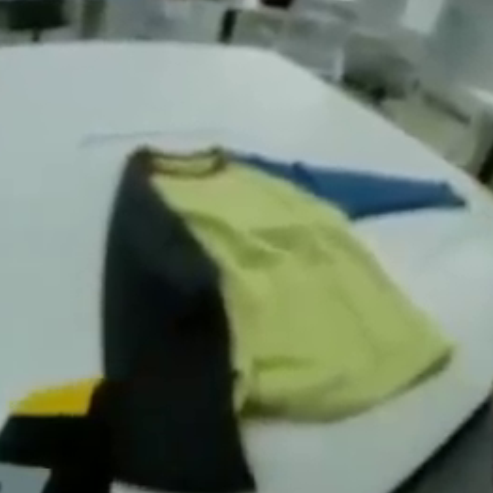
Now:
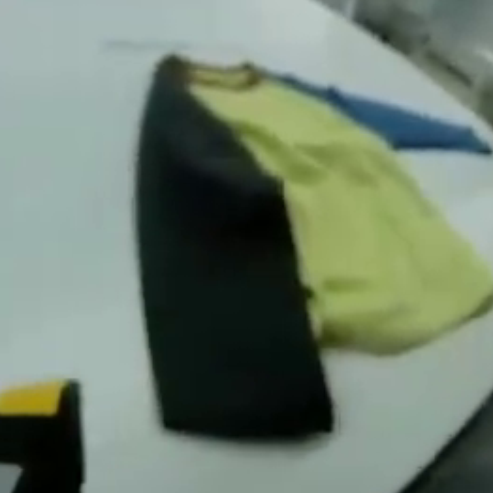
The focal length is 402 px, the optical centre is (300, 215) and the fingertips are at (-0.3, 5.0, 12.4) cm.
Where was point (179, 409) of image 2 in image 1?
[133, 467]
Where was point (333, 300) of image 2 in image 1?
[270, 377]
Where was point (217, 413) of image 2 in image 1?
[160, 472]
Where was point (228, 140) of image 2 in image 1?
[180, 234]
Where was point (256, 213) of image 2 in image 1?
[196, 307]
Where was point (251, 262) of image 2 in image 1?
[187, 352]
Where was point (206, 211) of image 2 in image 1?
[156, 304]
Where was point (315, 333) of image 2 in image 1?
[235, 414]
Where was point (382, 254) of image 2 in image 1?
[332, 329]
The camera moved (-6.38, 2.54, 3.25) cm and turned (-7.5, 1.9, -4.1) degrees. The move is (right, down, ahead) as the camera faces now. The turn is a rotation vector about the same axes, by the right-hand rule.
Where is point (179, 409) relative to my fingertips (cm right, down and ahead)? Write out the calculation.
Match in image 1: (133, 467)
Lens distortion: too large to triangulate
Estimated depth ≈ 18.6 cm
Right of the camera ≈ -6.3 cm
Down from the camera ≈ 10.2 cm
From the fingertips = (right, down, depth) - fingertips = (-6.3, 10.2, 18.6) - (-0.3, 5.0, 12.4) = (-6.0, 5.2, 6.2) cm
Would the fingertips close on that exact spot? no
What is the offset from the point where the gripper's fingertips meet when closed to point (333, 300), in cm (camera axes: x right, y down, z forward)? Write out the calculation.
Match in image 1: (270, 377)
Lens distortion: large, but it has little effect on this depth
Without the rotation = (270, 377) rotated by (7.5, -1.9, 4.1) degrees = (249, 316)
Shift in x = 249 - 333 = -84 px
Pixels from centre = 249 - 300 = -51 px
Depth = (focal length * move right - pixels from centre * move ahead) / shift = (402 * (-6.38) - (-51) * 3.25) / (-84) = (-2564.76 - (-165.75)) / (-84) = -2399.01 / (-84) = 28.6 cm
Right of the camera = (x - centre x) * depth / focal length = (333 - 300) * 28.6 / 402 = 2.3 cm
Down from the camera = (y - centre y) * depth / focal length = (300 - 215) * 28.6 / 402 = 6.0 cm
From the fingertips = (right, down, depth) - fingertips = (2.3, 6.0, 28.6) - (-0.3, 5.0, 12.4) = (2.6, 1.0, 16.2) cm
Would the fingertips close on that exact spot? no
